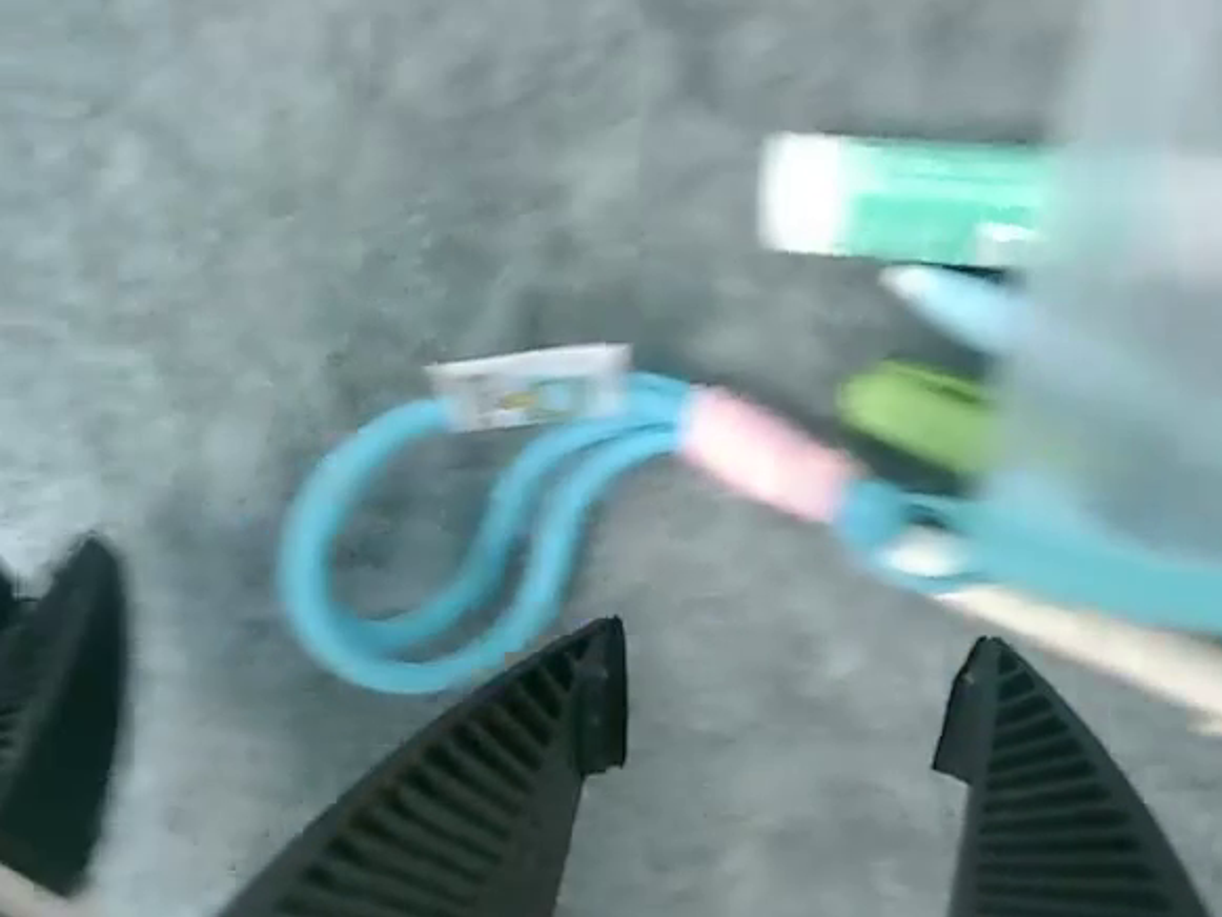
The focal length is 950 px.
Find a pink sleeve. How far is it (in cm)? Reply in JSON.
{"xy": [760, 453], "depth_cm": 17.7}
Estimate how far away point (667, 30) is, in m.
0.177
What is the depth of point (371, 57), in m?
0.191
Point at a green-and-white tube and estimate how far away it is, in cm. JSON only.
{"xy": [905, 196], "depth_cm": 16.7}
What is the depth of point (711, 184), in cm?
17.8
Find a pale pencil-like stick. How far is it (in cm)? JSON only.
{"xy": [1136, 648], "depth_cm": 17.0}
